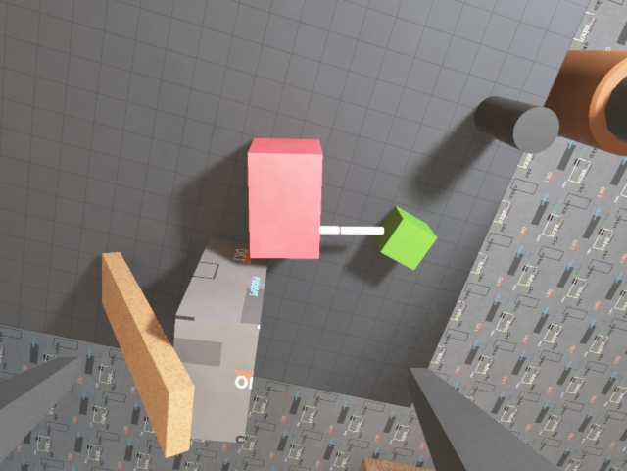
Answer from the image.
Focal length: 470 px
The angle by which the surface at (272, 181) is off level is 0 deg.
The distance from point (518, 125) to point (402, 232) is 5.2 inches.
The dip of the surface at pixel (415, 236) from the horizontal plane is 0 deg.
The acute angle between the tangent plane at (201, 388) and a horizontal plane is 0 deg.
